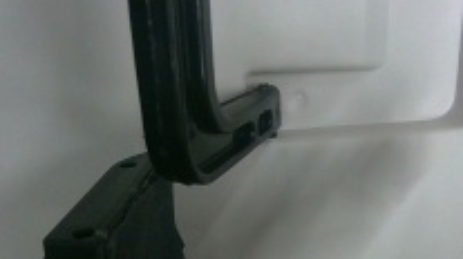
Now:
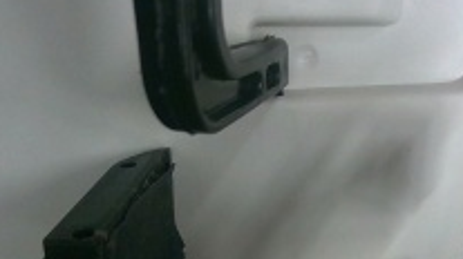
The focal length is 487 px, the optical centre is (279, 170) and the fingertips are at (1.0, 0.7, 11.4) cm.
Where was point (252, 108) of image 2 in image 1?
[245, 155]
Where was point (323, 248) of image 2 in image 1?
out of view
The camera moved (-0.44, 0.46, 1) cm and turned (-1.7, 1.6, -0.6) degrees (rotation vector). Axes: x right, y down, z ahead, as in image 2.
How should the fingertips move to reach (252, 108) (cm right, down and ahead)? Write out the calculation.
In image 1: (245, 155)
Lens distortion: small
Corrected for the turn = (245, 155) rotated by (1.7, -1.6, 0.6) degrees = (231, 140)
Disparity in y = 140 − 108 = 32 px
Pixels from centre = 140 − 170 = -30 px
Depth = (focal length × move down − pixels from centre × move ahead) / disparity = (487 × 0.46 − (-30) × 1) / 32 = (224.02 − (-30)) / 32 = 254.02 / 32 = 7.9 cm
Right of the camera = (x − centre x) × depth / focal length = (252 − 279) × 7.9 / 487 = -0.4 cm
Down from the camera = (y − centre y) × depth / focal length = (108 − 170) × 7.9 / 487 = -1.0 cm
From the fingertips = (right, down, depth) − fingertips = (-0.4, -1.0, 7.9) − (1.0, 0.7, 11.4) = (-1.4, -1.7, -3.5) cm
If I closed now, would that point be between the fingertips? no
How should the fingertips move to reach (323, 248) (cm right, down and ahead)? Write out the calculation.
In image 1: out of view, so can't triangulate
Depth ≈ 11.9 cm
Right of the camera = (x − centre x) × depth / focal length = (323 − 279) × 11.9 / 487 = 1.1 cm
Down from the camera = (y − centre y) × depth / focal length = (248 − 170) × 11.9 / 487 = 1.9 cm
From the fingertips = (right, down, depth) − fingertips = (1.1, 1.9, 11.9) − (1.0, 0.7, 11.4) = (0.1, 1.2, 0.5) cm
If I closed now, would that point be between the fingertips? maybe
